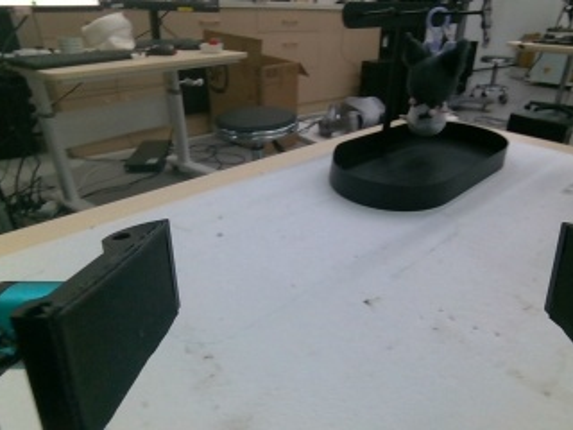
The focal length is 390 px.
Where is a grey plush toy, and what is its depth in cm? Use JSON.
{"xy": [434, 68], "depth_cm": 48.1}
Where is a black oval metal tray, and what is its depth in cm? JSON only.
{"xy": [400, 171], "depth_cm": 50.3}
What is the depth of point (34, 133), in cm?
221.4
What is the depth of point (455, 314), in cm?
27.3
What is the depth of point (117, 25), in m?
1.533
